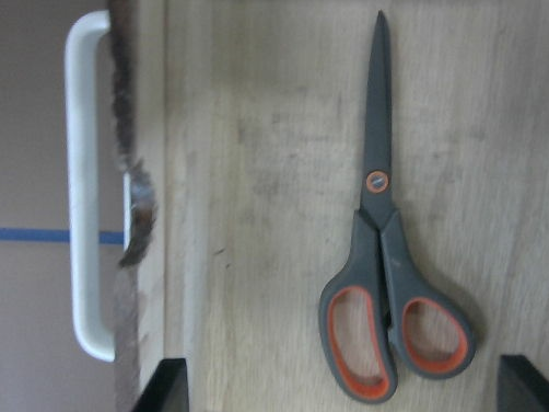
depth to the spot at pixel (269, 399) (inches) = 11.5
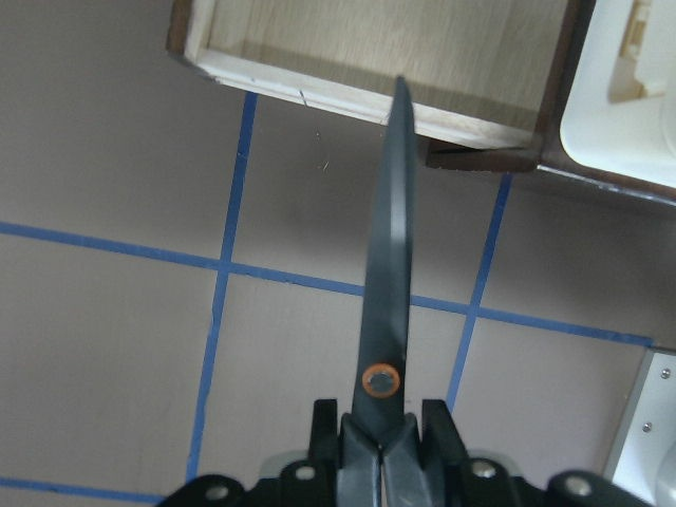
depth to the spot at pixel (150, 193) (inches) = 16.5
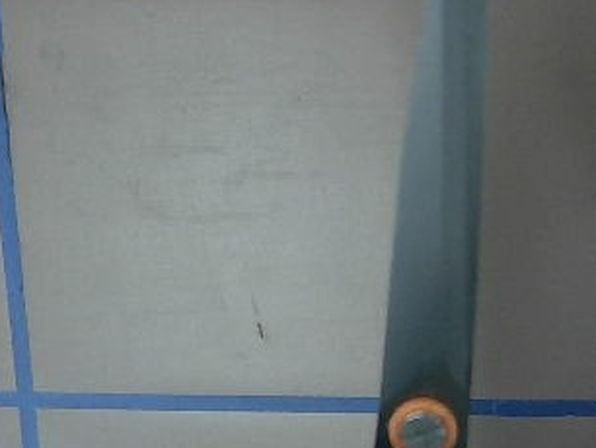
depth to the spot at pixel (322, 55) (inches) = 18.3
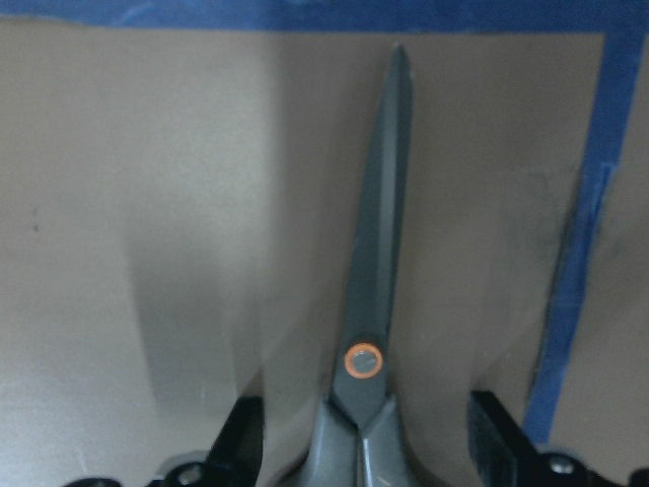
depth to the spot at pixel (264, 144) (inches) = 4.7
